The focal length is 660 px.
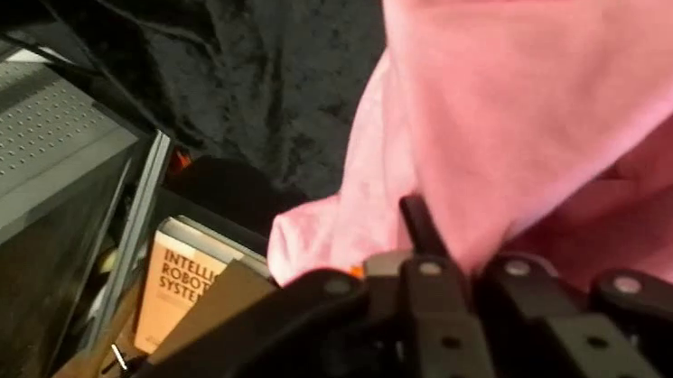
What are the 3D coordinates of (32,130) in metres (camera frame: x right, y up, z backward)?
(-0.601, 0.116, -1.286)

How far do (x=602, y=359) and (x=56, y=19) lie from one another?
40.3cm

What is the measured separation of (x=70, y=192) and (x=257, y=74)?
0.977 meters

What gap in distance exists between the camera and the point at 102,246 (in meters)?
1.663

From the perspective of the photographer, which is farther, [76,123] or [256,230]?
[76,123]

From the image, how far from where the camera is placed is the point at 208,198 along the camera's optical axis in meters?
1.028

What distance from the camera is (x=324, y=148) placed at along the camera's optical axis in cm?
43.5

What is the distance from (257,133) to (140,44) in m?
0.100

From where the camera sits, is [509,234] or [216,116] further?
[216,116]

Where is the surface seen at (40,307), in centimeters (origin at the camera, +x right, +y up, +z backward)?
(-68.7, -27.3, -153.2)

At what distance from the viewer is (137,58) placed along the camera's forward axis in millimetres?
440

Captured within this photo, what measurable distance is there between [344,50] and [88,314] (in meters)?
1.667

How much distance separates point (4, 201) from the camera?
3.748 feet

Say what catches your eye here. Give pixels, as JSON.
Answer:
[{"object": "cloth", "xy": [521, 82]}]

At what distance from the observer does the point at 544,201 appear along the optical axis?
14.3 cm

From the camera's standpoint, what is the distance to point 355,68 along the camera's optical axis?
0.403 m

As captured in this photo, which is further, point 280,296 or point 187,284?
point 187,284

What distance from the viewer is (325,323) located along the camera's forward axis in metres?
0.114
